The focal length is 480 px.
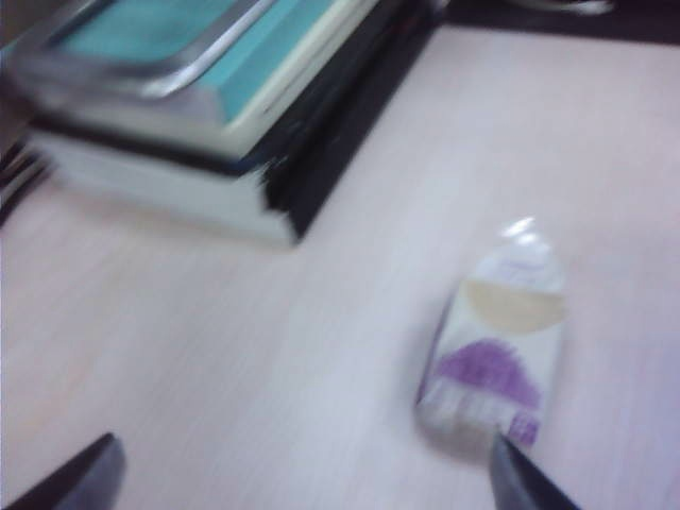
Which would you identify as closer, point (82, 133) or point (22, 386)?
point (22, 386)

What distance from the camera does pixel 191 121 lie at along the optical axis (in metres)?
0.291

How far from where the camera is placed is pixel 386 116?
38.7cm

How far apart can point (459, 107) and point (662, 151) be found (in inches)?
5.64

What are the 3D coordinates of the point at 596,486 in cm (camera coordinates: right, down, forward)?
(10.4, 9.7, 20.4)

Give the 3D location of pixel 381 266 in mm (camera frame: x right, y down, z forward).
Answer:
(20, 6, 293)

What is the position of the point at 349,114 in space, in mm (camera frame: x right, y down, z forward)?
(0, -102, 347)

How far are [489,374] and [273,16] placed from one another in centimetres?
25.2

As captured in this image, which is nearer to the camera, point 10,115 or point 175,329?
point 175,329

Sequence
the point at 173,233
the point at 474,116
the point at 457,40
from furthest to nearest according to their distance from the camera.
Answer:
the point at 457,40, the point at 474,116, the point at 173,233

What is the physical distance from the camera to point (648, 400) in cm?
22.3

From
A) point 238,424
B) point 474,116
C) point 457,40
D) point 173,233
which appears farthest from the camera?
point 457,40

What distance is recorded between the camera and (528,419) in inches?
7.85

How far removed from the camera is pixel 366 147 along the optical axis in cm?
36.7

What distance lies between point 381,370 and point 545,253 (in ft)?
0.395

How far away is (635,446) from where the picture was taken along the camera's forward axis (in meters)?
0.211

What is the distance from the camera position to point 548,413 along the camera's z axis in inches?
8.85

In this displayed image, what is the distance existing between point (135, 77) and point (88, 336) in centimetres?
15.2

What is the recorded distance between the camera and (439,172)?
0.338 metres

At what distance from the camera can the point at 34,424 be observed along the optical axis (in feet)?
0.835

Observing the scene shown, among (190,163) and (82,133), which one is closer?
(190,163)

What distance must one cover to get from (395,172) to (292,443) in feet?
0.645

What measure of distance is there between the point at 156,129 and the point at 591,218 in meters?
0.277
